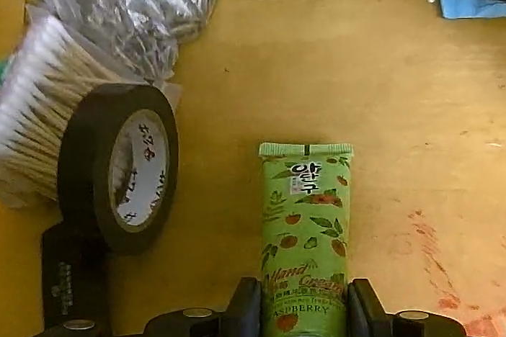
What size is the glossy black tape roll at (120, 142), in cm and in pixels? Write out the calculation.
Real size ≈ 6.7 cm
Opposite edges: (114, 252), (120, 84)
Size in the image = √((120 - 114)² + (252 - 84)²) = 168 px
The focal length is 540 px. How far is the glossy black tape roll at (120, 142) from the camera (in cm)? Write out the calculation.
Depth = focal length · real size / size in the image = 540 · 6.7 / 168 = 21.5 cm
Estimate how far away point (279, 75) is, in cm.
27.5
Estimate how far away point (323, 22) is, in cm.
28.6
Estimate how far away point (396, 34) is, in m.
0.28
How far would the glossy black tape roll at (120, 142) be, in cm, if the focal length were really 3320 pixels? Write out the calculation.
Depth = focal length · real size / size in the image = 3320 · 6.7 / 168 = 132.4 cm
